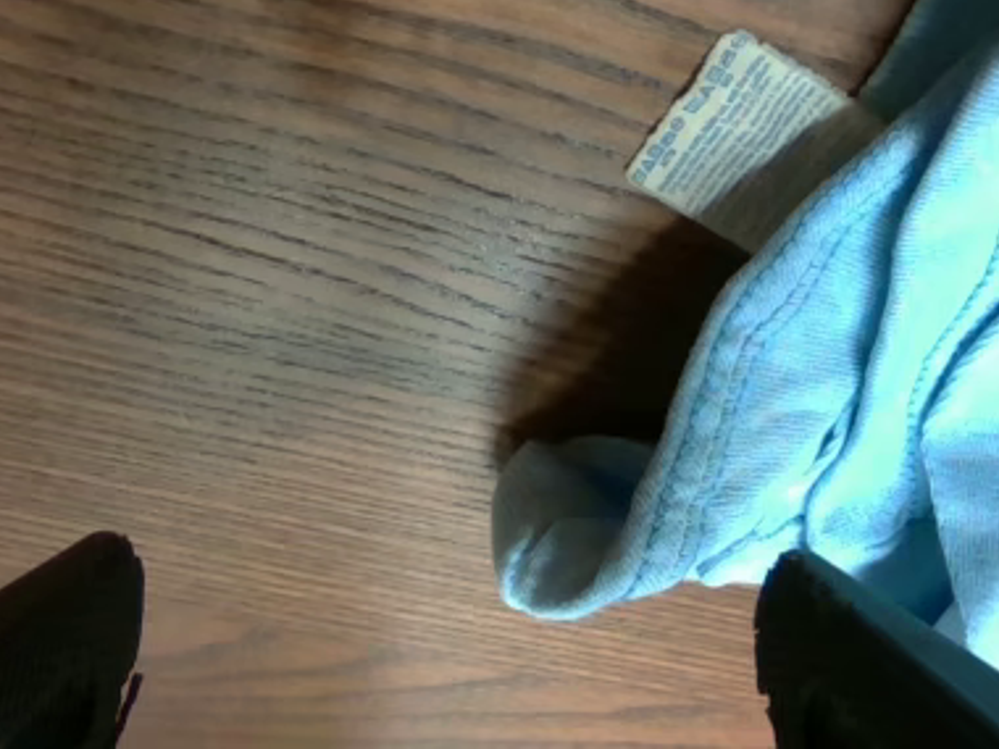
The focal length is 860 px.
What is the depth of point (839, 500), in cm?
15.0
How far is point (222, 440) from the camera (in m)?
0.164
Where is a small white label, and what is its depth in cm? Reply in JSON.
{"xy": [763, 130], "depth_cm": 12.3}
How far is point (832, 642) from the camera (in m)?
0.078
